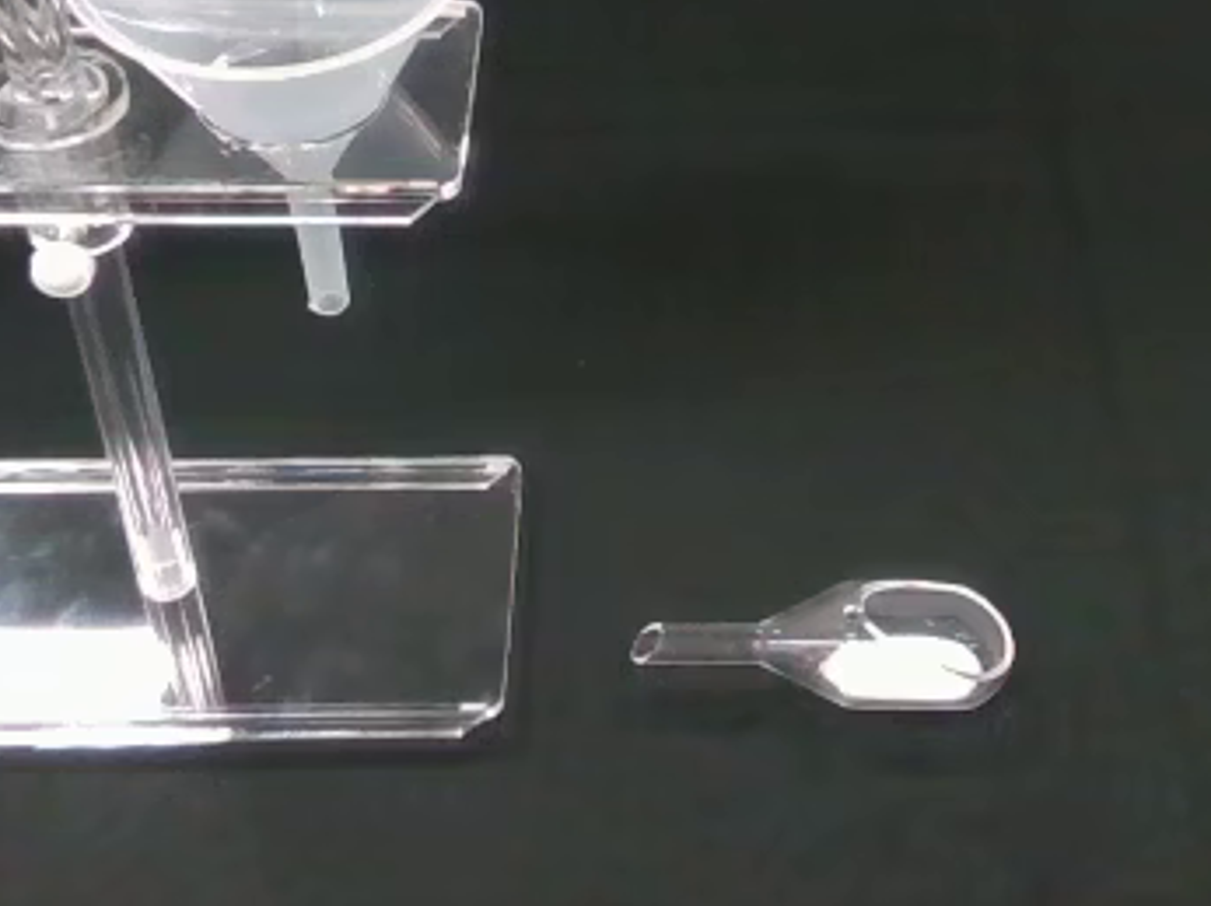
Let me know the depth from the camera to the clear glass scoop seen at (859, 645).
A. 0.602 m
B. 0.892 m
A
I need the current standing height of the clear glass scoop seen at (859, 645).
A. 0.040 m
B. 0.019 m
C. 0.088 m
B
